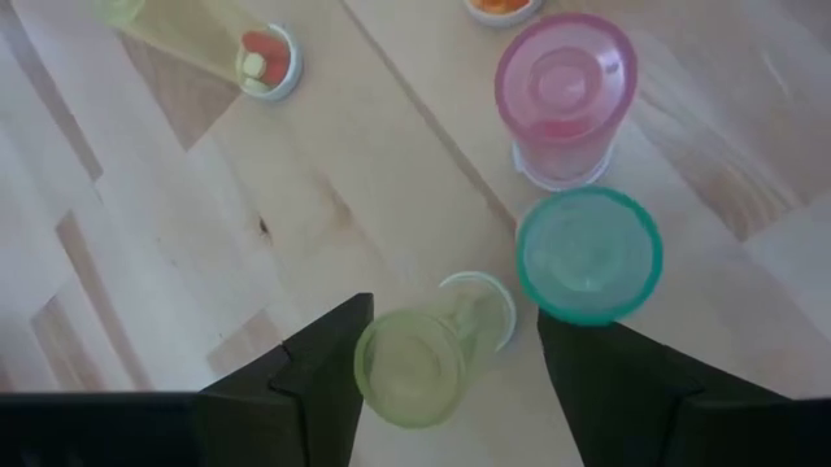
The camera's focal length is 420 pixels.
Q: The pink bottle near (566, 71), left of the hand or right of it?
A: Right
